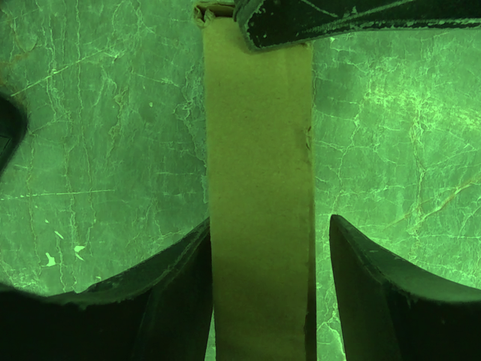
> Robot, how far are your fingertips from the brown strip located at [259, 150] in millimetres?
~63 mm.
